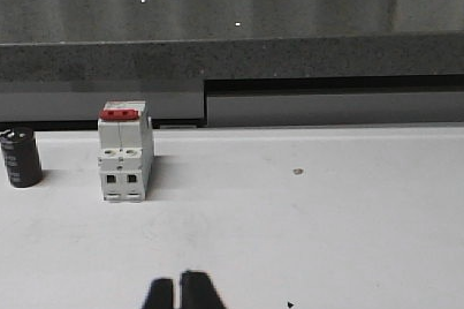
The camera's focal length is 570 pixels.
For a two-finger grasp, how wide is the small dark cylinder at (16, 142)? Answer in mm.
27
